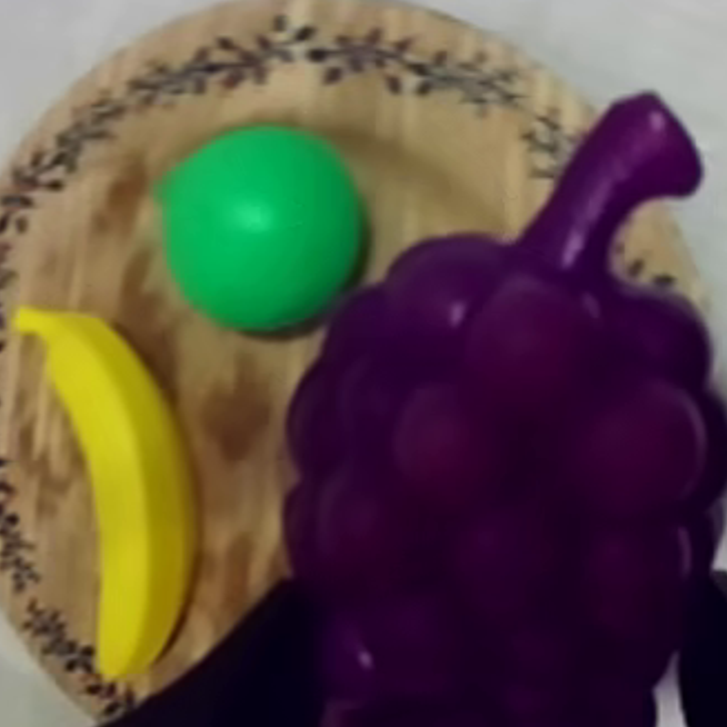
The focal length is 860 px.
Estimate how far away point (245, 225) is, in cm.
26.1
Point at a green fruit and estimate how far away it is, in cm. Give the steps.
Pixel: (263, 225)
Edge pixels: (162, 246), (364, 215)
Apparent size = √((364 − 162)² + (246 − 215)²) = 204 px
Physical size ≈ 6.8 cm
Depth = focal length × physical size / apparent size = 860 × 6.8 / 204 = 28.7 cm
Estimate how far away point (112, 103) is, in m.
0.32
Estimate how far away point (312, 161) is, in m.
0.27
